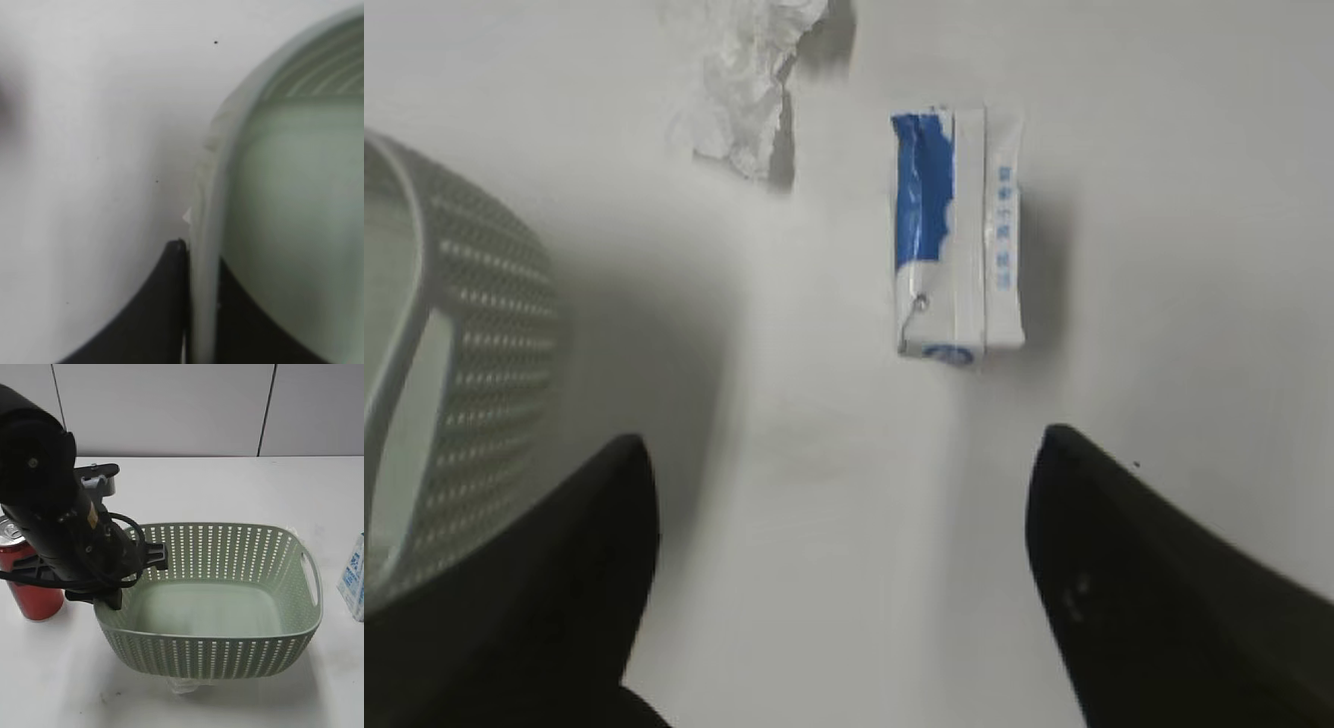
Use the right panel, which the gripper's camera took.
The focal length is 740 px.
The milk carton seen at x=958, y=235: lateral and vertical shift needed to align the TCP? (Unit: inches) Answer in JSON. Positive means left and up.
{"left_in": -1.1, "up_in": 0.9}
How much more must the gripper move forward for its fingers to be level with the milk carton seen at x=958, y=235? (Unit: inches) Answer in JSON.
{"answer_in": 2.7}
